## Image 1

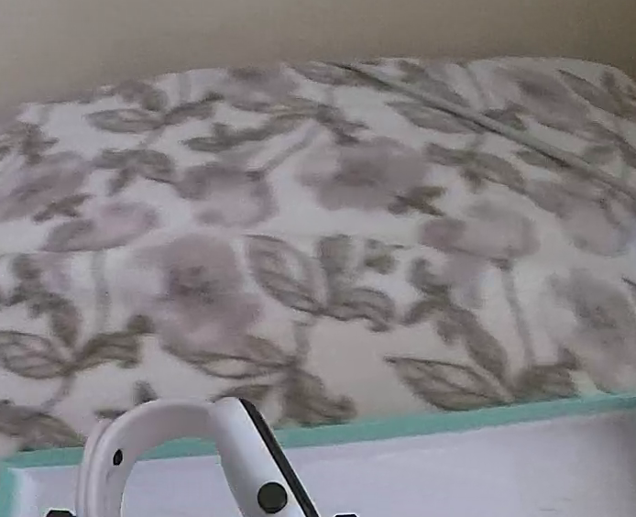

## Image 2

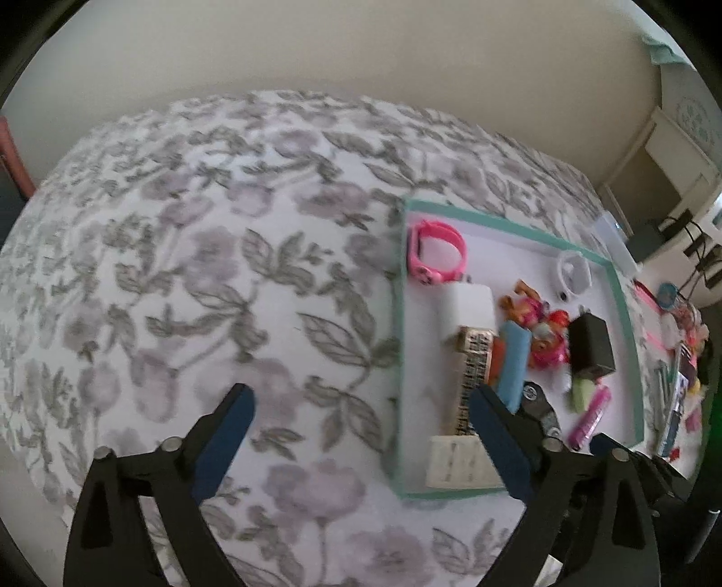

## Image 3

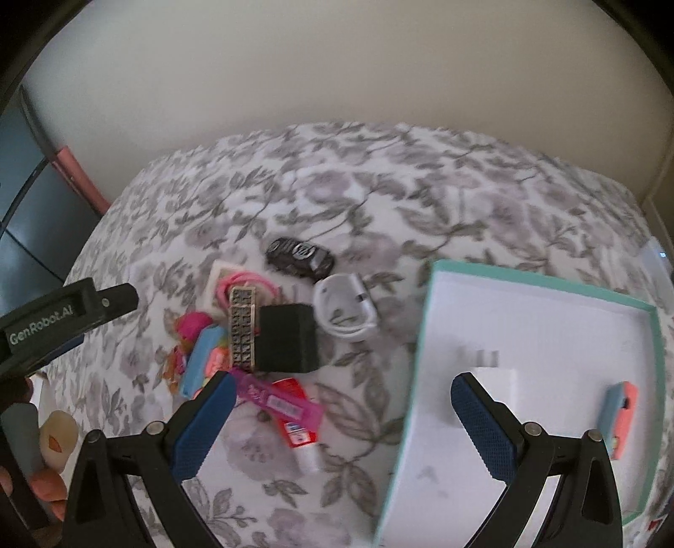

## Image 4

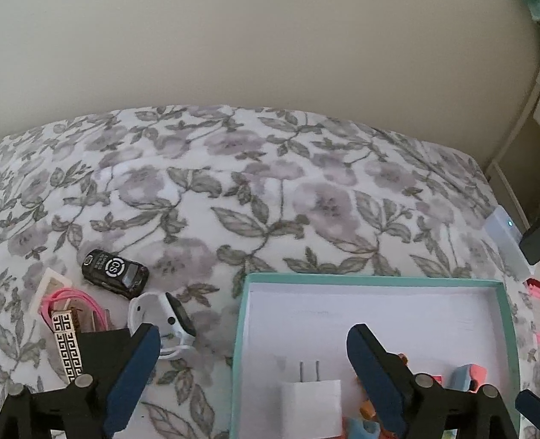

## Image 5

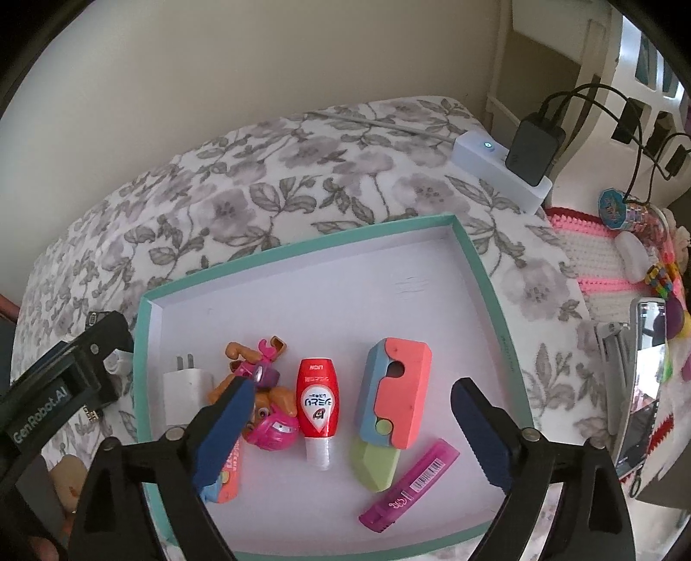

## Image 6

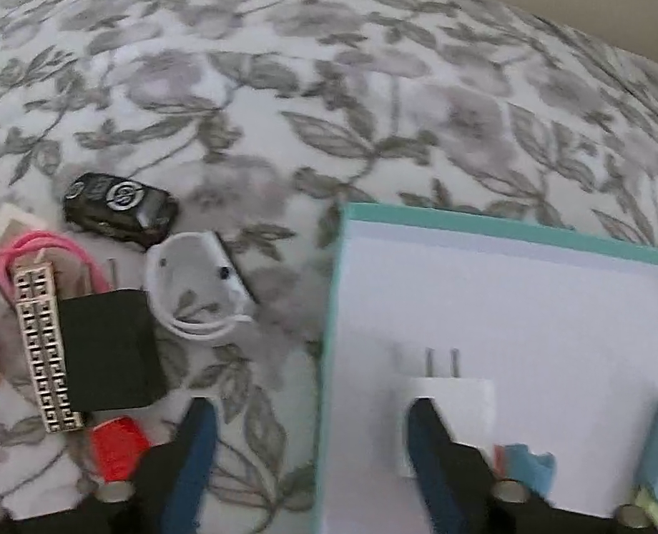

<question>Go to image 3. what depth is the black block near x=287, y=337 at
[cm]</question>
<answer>18.2 centimeters.</answer>
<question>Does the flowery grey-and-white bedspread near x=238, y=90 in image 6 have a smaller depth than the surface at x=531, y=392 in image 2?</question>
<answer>Nope.</answer>
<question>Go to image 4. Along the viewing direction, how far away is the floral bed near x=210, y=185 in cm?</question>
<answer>27.6 centimeters.</answer>
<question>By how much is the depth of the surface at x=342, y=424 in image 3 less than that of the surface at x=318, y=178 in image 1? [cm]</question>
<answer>15.4 centimeters.</answer>
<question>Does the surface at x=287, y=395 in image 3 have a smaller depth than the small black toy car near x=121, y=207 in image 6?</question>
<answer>Yep.</answer>
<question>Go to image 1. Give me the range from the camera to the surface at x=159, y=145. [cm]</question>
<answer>35.9 centimeters.</answer>
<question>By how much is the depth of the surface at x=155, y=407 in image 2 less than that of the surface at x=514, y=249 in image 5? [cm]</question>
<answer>4.9 centimeters.</answer>
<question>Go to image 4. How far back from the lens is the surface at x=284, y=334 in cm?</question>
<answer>19.3 centimeters.</answer>
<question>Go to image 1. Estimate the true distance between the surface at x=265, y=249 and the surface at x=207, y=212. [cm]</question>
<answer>5.3 centimeters.</answer>
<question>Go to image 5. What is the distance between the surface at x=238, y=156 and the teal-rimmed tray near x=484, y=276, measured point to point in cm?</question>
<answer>33.6 centimeters.</answer>
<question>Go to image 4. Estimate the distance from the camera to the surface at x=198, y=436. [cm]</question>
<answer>13.9 centimeters.</answer>
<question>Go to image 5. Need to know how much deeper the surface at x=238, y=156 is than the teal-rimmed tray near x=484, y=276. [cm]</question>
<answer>12.9 centimeters.</answer>
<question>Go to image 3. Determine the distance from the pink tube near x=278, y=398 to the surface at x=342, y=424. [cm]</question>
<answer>5.3 centimeters.</answer>
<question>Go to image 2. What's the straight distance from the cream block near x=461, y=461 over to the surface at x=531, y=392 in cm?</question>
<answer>9.2 centimeters.</answer>
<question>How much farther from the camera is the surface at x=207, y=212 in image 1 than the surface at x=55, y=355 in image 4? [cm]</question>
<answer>16.4 centimeters.</answer>
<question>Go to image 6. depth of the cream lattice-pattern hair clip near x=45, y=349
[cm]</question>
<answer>16.7 centimeters.</answer>
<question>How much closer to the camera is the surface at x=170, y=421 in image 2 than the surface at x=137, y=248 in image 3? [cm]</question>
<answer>18.8 centimeters.</answer>
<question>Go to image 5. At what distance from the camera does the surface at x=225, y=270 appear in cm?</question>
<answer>20.1 centimeters.</answer>
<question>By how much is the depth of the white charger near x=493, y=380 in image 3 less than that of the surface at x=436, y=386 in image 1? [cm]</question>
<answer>10.8 centimeters.</answer>
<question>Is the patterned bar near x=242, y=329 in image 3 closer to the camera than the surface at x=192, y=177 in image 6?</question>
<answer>Yep.</answer>
